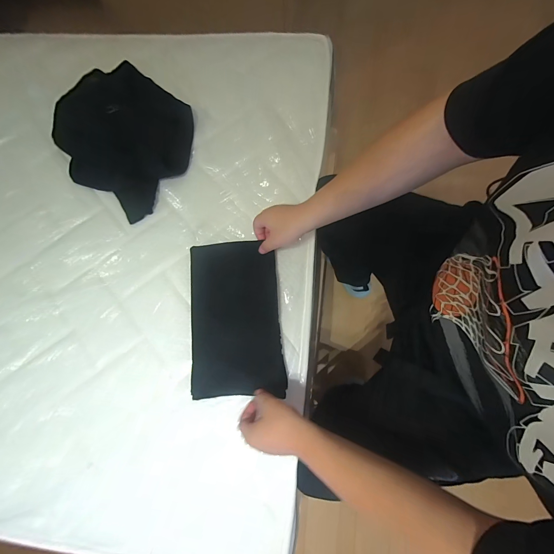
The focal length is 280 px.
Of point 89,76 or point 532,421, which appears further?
point 89,76

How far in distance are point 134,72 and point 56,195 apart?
338 mm

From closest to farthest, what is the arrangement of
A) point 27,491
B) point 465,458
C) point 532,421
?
point 532,421 → point 465,458 → point 27,491

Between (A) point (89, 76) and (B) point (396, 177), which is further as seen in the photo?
(A) point (89, 76)

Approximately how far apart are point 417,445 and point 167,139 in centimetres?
75.4

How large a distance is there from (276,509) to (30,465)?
1.469 feet

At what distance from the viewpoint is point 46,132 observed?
65.2 centimetres

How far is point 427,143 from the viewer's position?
0.33m

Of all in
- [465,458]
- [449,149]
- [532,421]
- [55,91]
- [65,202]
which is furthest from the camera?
[55,91]

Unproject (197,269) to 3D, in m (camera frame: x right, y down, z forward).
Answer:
(-0.163, -0.014, 0.575)

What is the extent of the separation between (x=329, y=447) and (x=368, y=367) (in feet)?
2.19

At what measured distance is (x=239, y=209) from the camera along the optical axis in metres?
0.62

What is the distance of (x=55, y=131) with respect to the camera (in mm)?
611

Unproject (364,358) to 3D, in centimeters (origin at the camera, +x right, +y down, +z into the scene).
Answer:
(31.0, 28.8, 99.6)

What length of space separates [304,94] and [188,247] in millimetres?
470

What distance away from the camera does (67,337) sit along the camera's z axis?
0.55m

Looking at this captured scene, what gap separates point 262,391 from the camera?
47.6 cm

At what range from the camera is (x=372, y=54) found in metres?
1.60

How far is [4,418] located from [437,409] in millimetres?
754

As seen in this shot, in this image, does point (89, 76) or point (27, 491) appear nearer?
point (27, 491)

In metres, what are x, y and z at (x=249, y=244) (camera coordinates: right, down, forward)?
(-0.054, -0.064, 0.562)

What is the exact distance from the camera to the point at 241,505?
51.2cm

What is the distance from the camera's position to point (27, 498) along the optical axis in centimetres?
48.4
